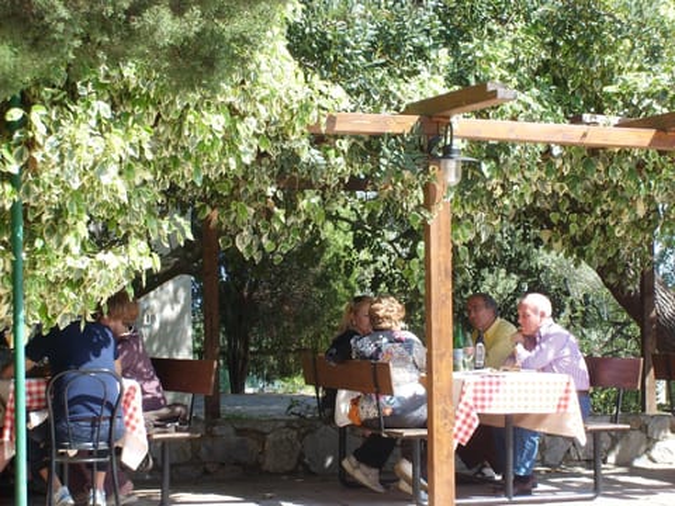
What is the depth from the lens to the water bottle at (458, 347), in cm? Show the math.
Opposite edges: (458, 323), (458, 371)
True size across the view ≈ 31.4 cm
Size in pixels = 371 − 323 = 48 px
Focal length ≈ 1200 px
Distance = focal length × true size ÷ size in pixels = 1200 × 31.4 ÷ 48 = 785.0 cm
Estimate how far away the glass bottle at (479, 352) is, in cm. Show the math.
Opposite edges: (480, 331), (478, 369)
True size across the view ≈ 24.8 cm
Size in pixels = √((480 − 478)² + (369 − 331)²) = 38 px
Distance = focal length × true size ÷ size in pixels = 1200 × 24.8 ÷ 38 = 783.2 cm
